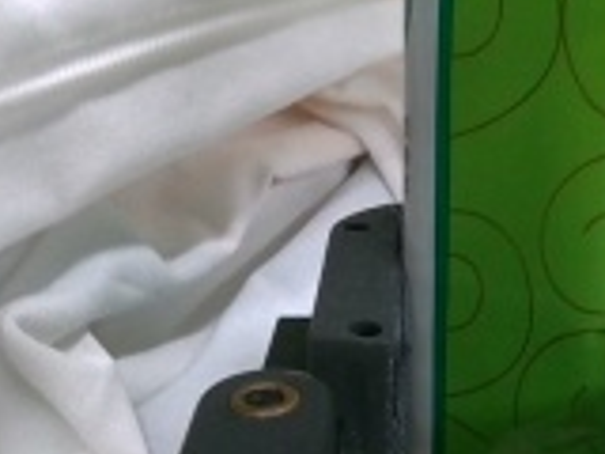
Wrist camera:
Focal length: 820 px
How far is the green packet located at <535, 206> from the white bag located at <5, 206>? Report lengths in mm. 120
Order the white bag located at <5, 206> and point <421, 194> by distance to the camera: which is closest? point <421, 194>
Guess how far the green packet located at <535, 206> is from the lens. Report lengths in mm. 79
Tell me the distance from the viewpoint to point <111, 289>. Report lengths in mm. 191
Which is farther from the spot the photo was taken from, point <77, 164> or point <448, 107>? point <77, 164>
